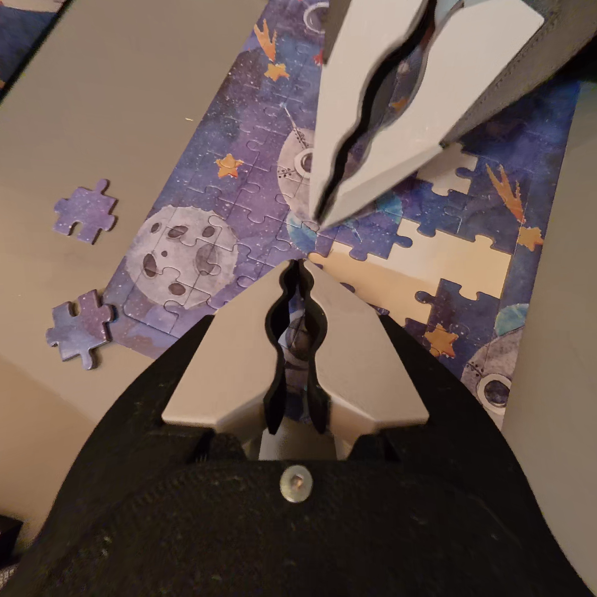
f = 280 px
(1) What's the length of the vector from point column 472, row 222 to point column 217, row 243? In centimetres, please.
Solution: 14.6
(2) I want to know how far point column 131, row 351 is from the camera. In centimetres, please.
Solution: 14.9
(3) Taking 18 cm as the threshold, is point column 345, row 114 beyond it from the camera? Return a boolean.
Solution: False
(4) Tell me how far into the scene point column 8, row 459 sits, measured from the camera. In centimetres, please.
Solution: 14.0
